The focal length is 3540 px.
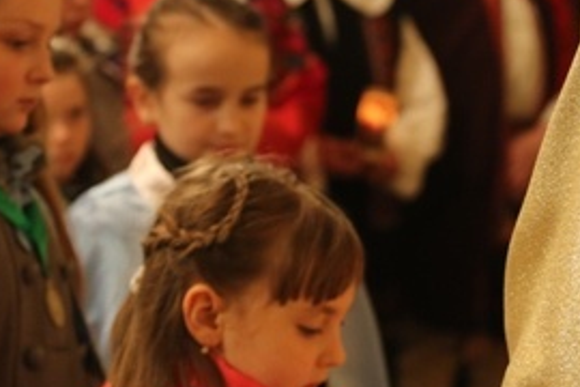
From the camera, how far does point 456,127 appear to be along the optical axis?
10.5 m

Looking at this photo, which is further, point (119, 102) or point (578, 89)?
point (119, 102)

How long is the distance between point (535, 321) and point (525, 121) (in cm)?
694

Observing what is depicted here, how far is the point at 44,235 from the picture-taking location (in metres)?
5.67

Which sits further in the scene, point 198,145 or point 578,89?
point 198,145

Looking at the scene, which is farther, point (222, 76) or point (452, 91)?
point (452, 91)

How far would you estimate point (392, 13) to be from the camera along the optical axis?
1021 cm

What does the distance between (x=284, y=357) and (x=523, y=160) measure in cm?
595

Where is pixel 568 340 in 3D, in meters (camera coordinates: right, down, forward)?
(0.29, 0.15, 3.72)

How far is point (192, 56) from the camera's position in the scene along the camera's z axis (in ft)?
20.4

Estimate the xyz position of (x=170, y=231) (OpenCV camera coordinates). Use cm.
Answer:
(-16, 5, 469)

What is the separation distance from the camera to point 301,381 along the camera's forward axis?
4644 millimetres

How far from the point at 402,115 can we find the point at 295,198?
5411mm

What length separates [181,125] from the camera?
245 inches

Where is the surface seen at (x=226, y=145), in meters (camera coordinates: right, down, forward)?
(-0.11, -0.08, 6.19)

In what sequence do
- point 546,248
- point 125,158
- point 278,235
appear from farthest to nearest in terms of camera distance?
point 125,158, point 278,235, point 546,248

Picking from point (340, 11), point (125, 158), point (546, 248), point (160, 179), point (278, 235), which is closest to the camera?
point (546, 248)

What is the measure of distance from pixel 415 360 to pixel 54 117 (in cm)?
361

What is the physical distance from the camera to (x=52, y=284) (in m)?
5.66

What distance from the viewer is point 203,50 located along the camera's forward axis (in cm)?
623

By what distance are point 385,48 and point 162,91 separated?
3812 mm

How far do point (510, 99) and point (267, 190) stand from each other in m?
5.99

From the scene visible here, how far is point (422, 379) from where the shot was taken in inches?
421
